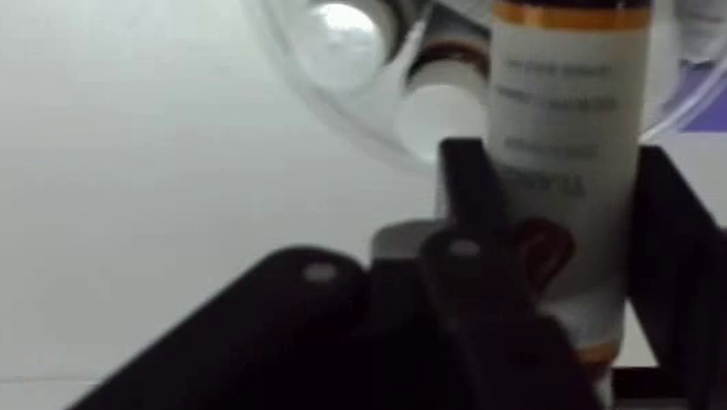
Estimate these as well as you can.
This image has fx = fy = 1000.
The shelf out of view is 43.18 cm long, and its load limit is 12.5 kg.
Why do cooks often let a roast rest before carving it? Resting helps the meat keep its juices when it is cut.
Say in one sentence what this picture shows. A black gripper holds a small bottle with a white label near a clear container of similar bottles.
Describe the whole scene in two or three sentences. A black gripper is holding a small labelled bottle with orange bands over a pale surface. Behind it is a clear, rounded container with more small bottles in it. The picture is somewhat blurry, and a bit of purple shows at the right edge.
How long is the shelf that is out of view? 43.18 cm
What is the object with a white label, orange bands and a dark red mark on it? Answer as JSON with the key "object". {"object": "small bottle"}
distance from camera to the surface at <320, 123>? 312 millimetres, roughly.
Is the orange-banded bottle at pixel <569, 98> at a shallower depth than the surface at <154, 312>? yep
